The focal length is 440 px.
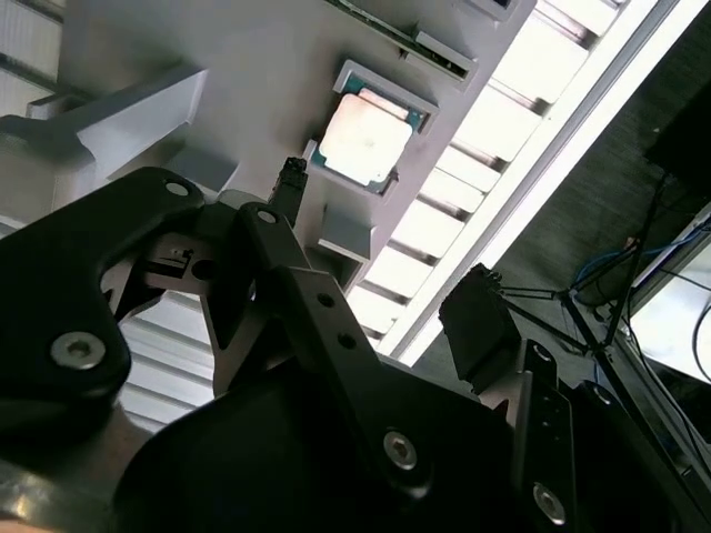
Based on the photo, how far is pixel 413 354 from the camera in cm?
36.1

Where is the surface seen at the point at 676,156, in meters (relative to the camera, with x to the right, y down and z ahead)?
(0.775, -0.261, 1.047)

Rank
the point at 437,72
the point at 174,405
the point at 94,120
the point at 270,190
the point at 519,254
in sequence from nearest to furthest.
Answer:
the point at 94,120, the point at 437,72, the point at 270,190, the point at 174,405, the point at 519,254

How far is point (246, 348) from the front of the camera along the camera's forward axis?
0.10 meters

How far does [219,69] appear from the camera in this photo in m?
0.24

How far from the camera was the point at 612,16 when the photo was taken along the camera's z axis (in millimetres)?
229

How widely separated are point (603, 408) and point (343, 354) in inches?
2.76

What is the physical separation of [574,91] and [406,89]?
97 mm

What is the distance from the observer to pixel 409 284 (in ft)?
1.07

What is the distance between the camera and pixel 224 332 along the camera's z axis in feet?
0.34

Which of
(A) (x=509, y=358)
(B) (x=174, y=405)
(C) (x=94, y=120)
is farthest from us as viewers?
(B) (x=174, y=405)

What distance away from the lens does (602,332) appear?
103.7 centimetres

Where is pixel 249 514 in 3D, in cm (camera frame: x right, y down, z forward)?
(-1.3, 3.1, 5.4)

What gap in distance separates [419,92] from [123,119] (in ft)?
0.49

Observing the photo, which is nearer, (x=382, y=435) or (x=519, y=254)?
(x=382, y=435)

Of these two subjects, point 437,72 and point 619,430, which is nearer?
point 619,430

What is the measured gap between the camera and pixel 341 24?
9.02 inches

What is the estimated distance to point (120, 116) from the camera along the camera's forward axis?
16.8 cm

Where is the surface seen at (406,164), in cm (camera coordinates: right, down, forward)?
(3.2, -6.0, 26.8)

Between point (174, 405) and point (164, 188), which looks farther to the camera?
point (174, 405)

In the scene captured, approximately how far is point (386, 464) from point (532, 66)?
9.73 inches

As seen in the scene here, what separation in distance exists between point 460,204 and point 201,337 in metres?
0.23

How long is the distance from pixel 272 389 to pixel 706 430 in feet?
6.93
